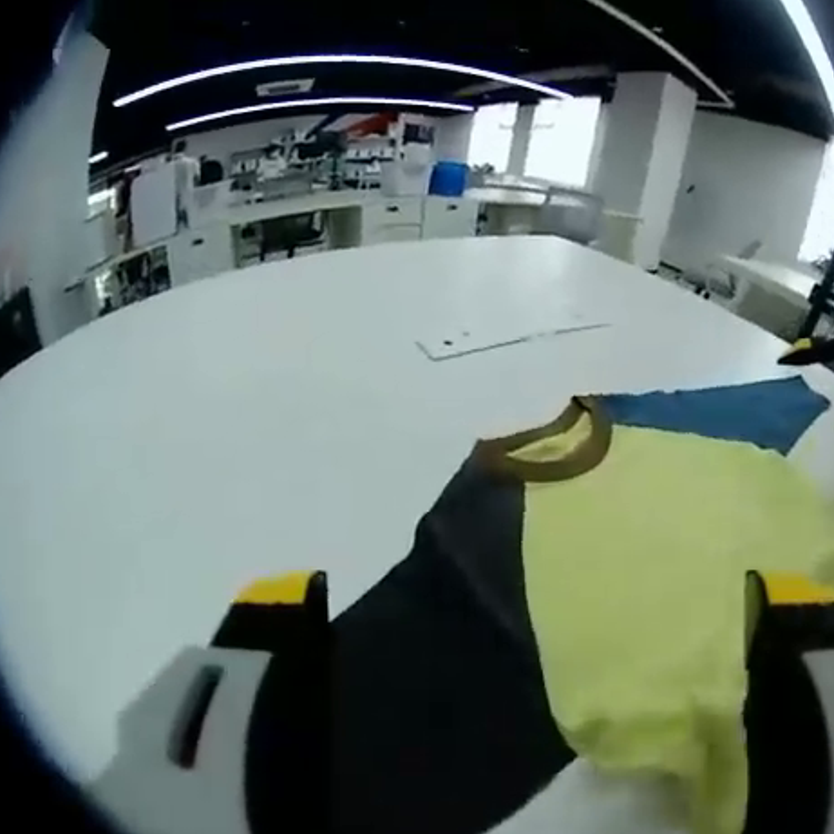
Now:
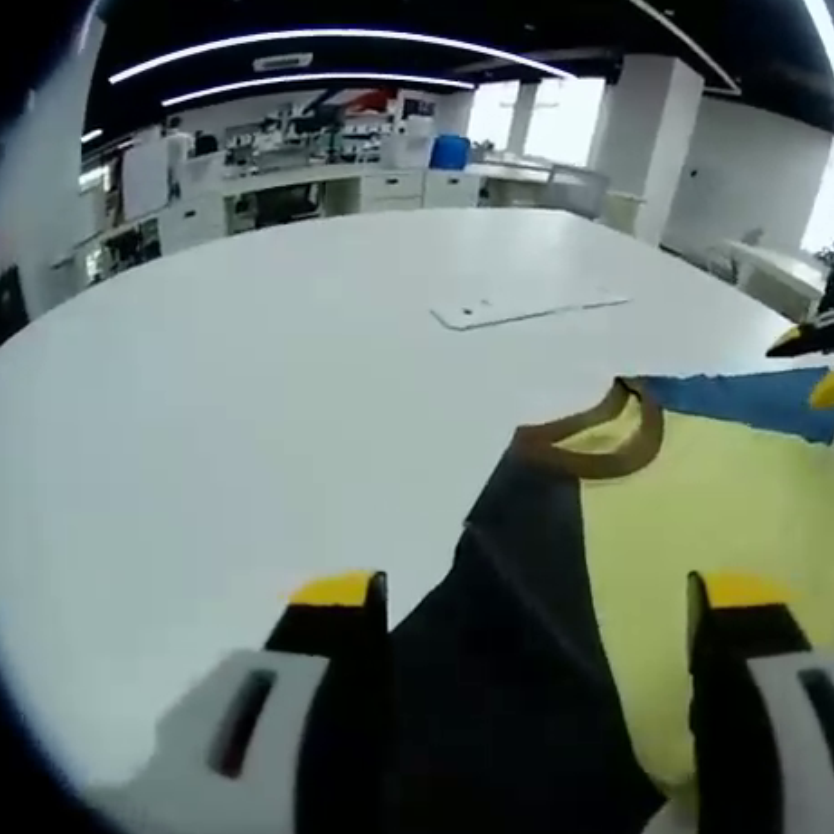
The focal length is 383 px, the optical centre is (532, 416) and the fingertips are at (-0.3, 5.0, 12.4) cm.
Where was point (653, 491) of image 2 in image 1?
[593, 492]
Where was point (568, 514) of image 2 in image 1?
[514, 512]
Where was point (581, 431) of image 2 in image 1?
[534, 442]
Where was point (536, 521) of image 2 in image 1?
[486, 519]
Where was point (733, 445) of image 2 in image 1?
[681, 453]
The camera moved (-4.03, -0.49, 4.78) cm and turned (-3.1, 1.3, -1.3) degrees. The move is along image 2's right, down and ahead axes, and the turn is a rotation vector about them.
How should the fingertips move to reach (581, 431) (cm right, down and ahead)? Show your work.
Match in image 1: (534, 442)
Lens distortion: small
With the camera's turn undone = (534, 442) rotated by (3.1, -1.3, 1.3) degrees = (525, 421)
Disparity in x = 525 - 581 = -56 px
Pixels from centre = 525 - 532 = -7 px
Depth = (focal length · move right - pixels from centre · move ahead) / disparity = (383 · (-4.03) - (-7) · 4.78) / (-56) = (-1543.49 - (-33.46)) / (-56) = -1510.03 / (-56) = 27.0 cm
Right of the camera = (x - centre x) · depth / focal length = (581 - 532) · 27.0 / 383 = 3.5 cm
Down from the camera = (y - centre y) · depth / focal length = (431 - 416) · 27.0 / 383 = 1.1 cm
Offset = (right, down, depth) - fingertips = (3.5, 1.1, 27.0) - (-0.3, 5.0, 12.4) = (3.8, -3.9, 14.6) cm
Between the fingers? no
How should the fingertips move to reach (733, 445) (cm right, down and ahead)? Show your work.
Match in image 1: (681, 453)
Lens distortion: too large to triangulate
Estimated depth ≈ 28.9 cm
Right of the camera ≈ 16.9 cm
Down from the camera ≈ 2.5 cm
Offset = (right, down, depth) - fingertips = (16.9, 2.5, 28.9) - (-0.3, 5.0, 12.4) = (17.2, -2.5, 16.5) cm
Between the fingers? no
